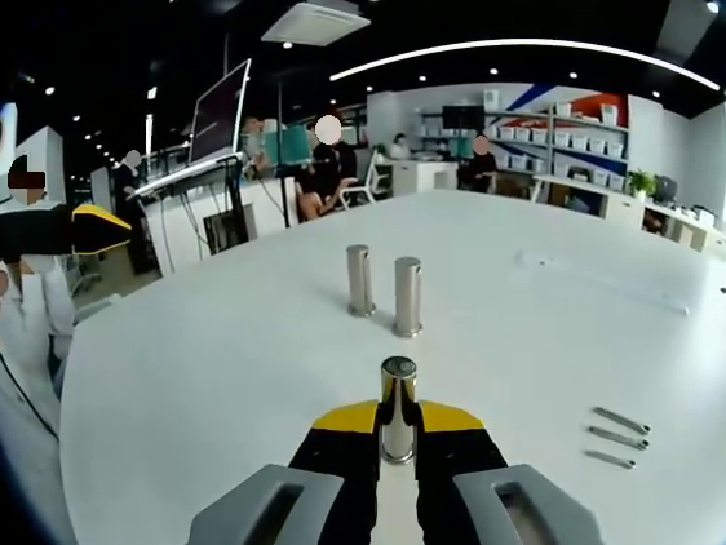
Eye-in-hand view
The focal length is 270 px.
- Am I right that point (264, 239) is closer to the camera than point (218, 229), or not? Write 1 for yes and 0 for no.
- 1
- Give me the direct distance from point (264, 239) to point (371, 208). A rough figure will do.
- 31 centimeters
- How far off is point (463, 333) from whoever took this picture? A rough figure will do.
- 22 centimeters
- What's the camera depth reading for point (194, 180)? A rough figure will do.
- 53 centimeters
- Range to point (562, 146)? A rough figure will do.
- 342 centimeters
- Is point (371, 208) nearer than 110 centimeters to the camera or not? Write 1 for yes and 0 for no.
- 1
- Could you tell me how far apart point (218, 229) and point (337, 70) really are? A rough figure will do.
- 404 centimeters
